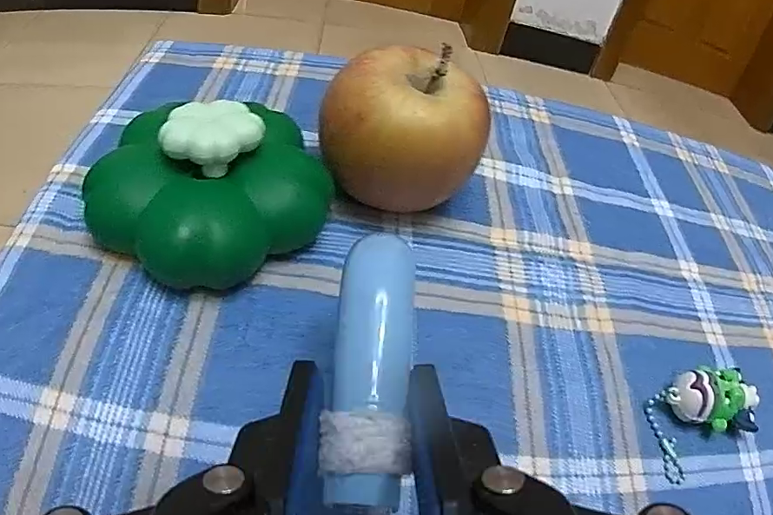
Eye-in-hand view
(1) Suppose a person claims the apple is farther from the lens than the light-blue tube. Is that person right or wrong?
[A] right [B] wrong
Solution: [A] right
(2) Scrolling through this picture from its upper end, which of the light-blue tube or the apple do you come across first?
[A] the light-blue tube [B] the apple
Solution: [B] the apple
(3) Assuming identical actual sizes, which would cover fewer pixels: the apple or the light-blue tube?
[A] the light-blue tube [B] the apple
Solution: [B] the apple
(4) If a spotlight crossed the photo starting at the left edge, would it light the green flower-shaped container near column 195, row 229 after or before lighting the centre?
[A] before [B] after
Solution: [A] before
